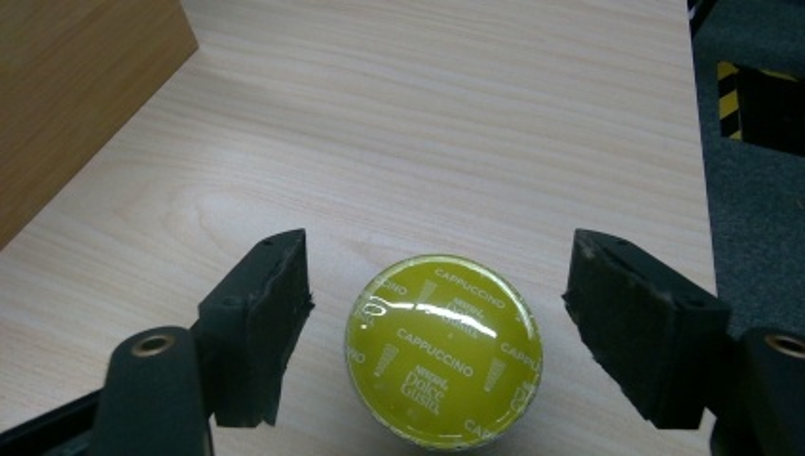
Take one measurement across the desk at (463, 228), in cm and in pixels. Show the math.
Actual size ≈ 28.7 cm
Endpoints: (25, 228), (707, 228)
Size in the image = 707 - 25 = 682 px
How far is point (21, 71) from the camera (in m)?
0.152
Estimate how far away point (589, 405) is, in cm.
13.6
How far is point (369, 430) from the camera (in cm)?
13.0
